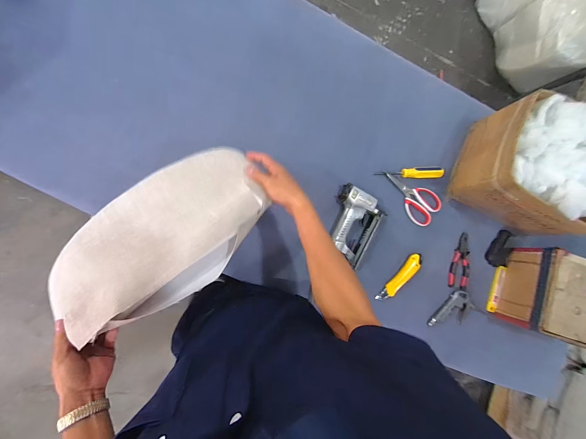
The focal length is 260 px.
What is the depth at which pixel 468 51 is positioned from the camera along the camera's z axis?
176.6 cm

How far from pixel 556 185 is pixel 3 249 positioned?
2059 millimetres

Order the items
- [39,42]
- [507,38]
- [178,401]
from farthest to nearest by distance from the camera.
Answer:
1. [507,38]
2. [39,42]
3. [178,401]

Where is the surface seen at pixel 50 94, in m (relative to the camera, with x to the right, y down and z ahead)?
(-0.587, -0.303, 0.634)

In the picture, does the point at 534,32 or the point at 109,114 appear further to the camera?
the point at 534,32

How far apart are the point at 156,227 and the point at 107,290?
124 millimetres

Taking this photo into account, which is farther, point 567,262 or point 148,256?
point 567,262

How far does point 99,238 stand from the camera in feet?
1.576

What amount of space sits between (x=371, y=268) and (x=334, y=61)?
62.9cm

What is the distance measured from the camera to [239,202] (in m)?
0.464

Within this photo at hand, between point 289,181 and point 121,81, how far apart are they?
597mm

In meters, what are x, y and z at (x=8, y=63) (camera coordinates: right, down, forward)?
(-0.648, -0.357, 0.597)

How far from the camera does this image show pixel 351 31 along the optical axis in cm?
77.0

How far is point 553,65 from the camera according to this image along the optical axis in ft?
4.331

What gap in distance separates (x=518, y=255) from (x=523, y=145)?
31.8cm

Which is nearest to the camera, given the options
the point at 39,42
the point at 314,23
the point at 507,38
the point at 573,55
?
the point at 39,42

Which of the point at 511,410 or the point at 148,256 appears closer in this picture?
the point at 148,256

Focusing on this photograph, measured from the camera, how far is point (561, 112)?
1.946 feet

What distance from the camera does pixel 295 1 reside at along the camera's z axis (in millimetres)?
756

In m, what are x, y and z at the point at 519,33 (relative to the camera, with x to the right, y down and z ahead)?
(1.266, -1.042, 1.468)

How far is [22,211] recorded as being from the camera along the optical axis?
1.211m

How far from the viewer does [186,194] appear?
0.503 m

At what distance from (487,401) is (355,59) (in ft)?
5.614
